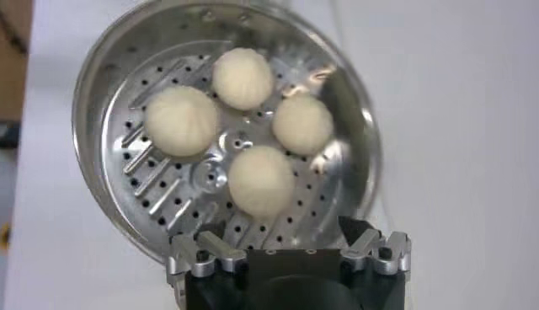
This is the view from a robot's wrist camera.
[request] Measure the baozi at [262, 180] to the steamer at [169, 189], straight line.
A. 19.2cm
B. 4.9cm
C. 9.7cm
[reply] C.
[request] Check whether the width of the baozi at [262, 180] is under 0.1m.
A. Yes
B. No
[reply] A.
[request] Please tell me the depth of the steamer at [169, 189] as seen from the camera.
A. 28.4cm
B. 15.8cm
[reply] A.
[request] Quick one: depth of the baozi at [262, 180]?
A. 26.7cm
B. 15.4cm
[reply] A.
